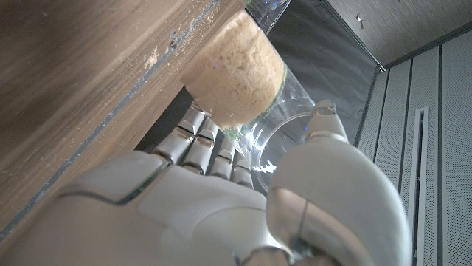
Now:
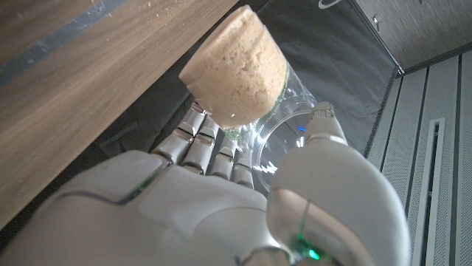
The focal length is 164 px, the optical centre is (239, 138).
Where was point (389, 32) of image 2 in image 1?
[373, 28]
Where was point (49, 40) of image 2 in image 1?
[114, 109]
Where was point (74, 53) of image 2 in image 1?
[123, 111]
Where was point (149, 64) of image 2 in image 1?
[163, 98]
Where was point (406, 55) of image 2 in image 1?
[391, 49]
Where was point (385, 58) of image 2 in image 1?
[367, 58]
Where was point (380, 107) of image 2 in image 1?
[365, 105]
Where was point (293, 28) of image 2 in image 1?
[280, 43]
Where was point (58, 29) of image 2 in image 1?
[119, 101]
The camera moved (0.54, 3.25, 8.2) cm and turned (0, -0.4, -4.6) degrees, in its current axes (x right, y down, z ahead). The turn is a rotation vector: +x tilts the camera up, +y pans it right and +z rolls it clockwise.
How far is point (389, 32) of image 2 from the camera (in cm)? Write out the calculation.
Match in image 1: (373, 28)
Lens distortion: small, but non-square pixels can throw off triangulation
Depth by eye: about 167.0 cm
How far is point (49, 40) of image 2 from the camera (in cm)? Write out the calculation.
Match in image 1: (114, 109)
Lens distortion: small, but non-square pixels can throw off triangulation
Depth by eye: about 15.5 cm
